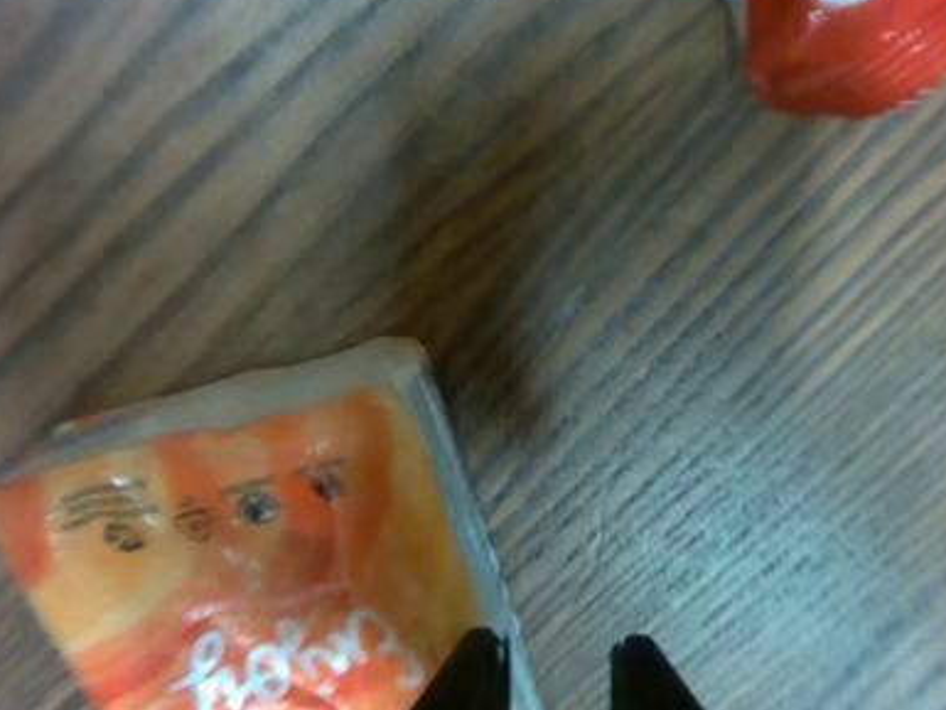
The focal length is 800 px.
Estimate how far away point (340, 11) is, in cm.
9.5
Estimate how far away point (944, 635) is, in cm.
13.9
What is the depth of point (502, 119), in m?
0.101
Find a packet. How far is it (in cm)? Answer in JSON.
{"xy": [239, 534], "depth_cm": 11.1}
